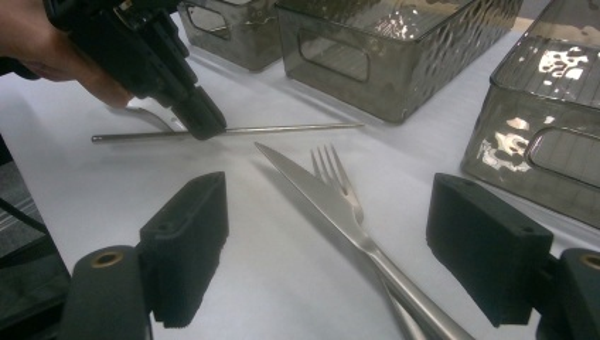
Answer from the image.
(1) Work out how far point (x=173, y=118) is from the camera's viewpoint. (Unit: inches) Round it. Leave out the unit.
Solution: 12
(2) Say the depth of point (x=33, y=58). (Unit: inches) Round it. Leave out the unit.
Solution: 8
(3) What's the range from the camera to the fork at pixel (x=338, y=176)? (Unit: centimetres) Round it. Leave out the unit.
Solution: 24
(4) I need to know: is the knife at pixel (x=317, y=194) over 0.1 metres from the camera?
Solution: yes
